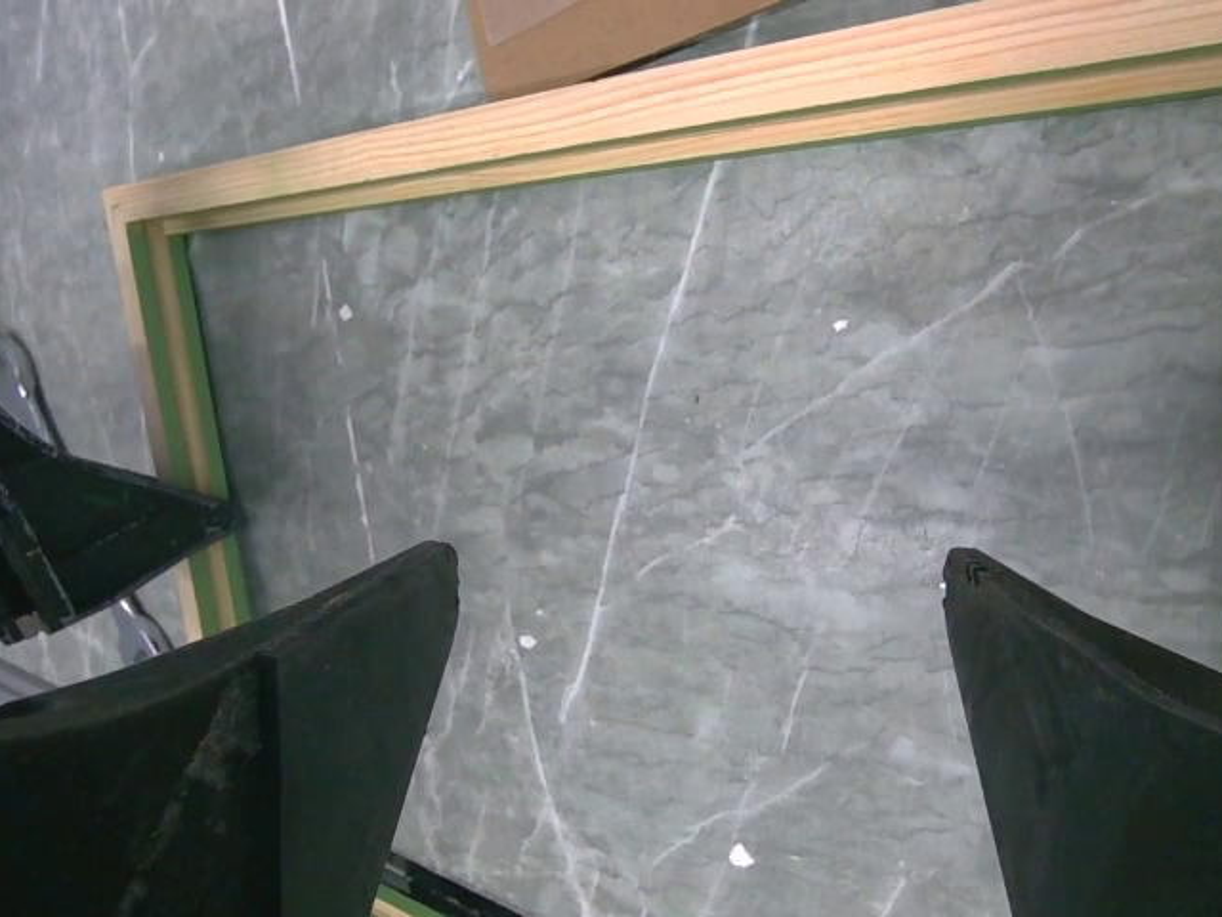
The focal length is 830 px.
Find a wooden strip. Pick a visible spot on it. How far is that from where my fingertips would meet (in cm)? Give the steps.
Where the fingertips would meet: at (697, 559), depth ~ 14.9 cm
Wooden strip: at (1003, 39), depth ~ 16.4 cm
Ahead = object depth - fingertip depth = 16.4 - 14.9 = 1.5 cm
Right of the fingertips ~ 6.1 cm
Down from the fingertips ~ -10.2 cm
Total distance = sqrt(ahead**2 + right**2 + down**2) = sqrt(1.5**2 + 6.1**2 + (-10.2)**2) = 12.0 cm
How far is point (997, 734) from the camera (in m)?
0.119
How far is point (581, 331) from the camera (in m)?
0.259
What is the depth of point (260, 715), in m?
0.088
